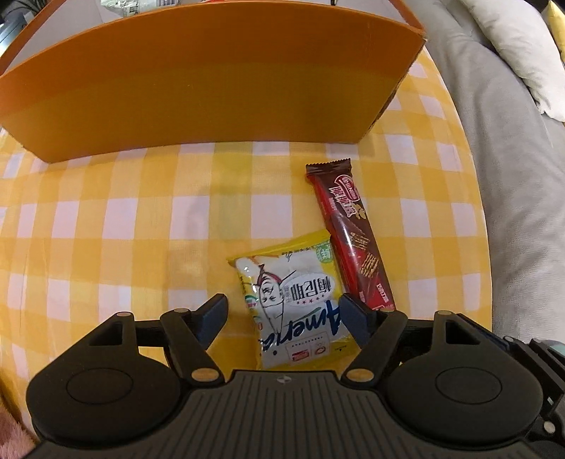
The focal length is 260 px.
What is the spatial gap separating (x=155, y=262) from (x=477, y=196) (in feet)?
0.927

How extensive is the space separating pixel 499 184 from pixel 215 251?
16.58 inches

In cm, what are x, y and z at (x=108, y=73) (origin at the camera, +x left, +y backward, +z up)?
(9.5, -9.9, 8.8)

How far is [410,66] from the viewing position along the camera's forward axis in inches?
4.48

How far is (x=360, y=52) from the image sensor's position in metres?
0.107

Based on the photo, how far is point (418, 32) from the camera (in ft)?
0.294

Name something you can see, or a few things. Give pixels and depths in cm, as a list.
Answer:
- yellow-and-white snack packet (292, 303): 15.2 cm
- orange box (211, 81): 12.4 cm
- yellow checked tablecloth (105, 230): 16.0 cm
- red-brown chocolate bar (353, 232): 16.5 cm

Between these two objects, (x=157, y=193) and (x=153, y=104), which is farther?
(x=157, y=193)

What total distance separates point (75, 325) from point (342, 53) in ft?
0.796

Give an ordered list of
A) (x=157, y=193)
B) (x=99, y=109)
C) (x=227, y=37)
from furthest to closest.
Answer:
(x=157, y=193) > (x=99, y=109) > (x=227, y=37)

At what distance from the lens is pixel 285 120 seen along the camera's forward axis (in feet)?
0.544

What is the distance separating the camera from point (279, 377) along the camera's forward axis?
0.060 m

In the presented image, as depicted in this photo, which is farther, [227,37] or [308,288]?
[308,288]

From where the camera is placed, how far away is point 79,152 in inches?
6.33

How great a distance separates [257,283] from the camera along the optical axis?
5.95 inches

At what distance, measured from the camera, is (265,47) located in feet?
0.343

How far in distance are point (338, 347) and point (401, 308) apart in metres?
0.057

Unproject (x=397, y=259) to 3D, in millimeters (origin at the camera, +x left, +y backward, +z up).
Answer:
(-82, -178, -17)
